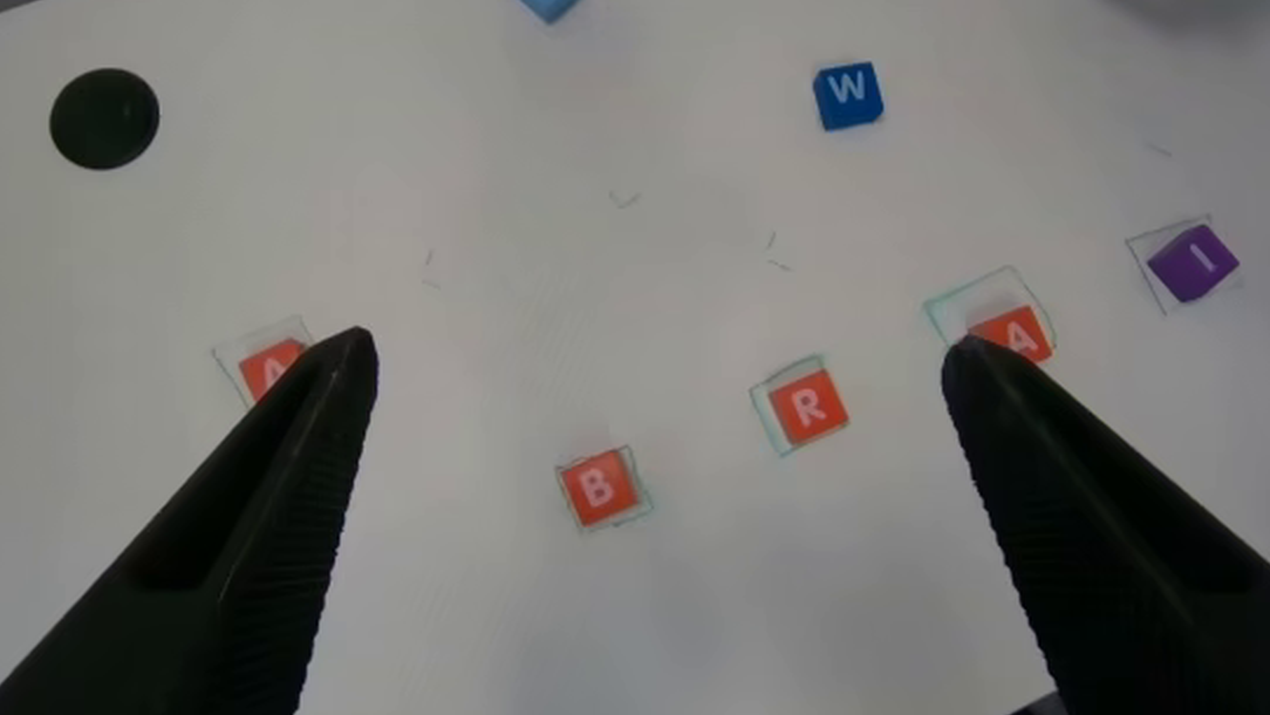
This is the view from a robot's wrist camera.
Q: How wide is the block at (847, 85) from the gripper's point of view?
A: about 1.3 inches
